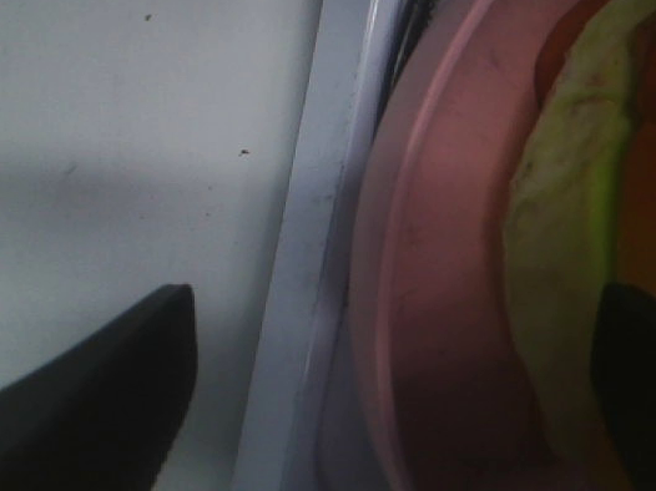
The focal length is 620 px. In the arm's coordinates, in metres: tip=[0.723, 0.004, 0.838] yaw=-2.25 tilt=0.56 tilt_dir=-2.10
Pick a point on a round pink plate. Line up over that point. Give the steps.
Round pink plate: pixel (445, 391)
Going straight down, the gripper lands at: (382, 316)
Offset right in the image ≈ 0.036 m
Offset up in the image ≈ -0.046 m
Image right, in the arm's axes = (cos(yaw), sin(yaw)) = (cos(-2.25), sin(-2.25)) = (-0.628, -0.778)
Image up, in the arm's axes = (-sin(yaw), cos(yaw)) = (0.778, -0.628)
Move = offset right × image right + offset up × image up = 0.036 × (-0.628, -0.778) + (-0.046) × (0.778, -0.628) = (-0.058, 0.001) m
New position = tip + move = (0.723, 0.004) + (-0.058, 0.001) = (0.665, 0.005) m
Length of the move = √((-0.058)² + 0.001²) = 0.058 m
Lined up before the move (within 0.02 m)? 0.058 ≥ 0.02, so no
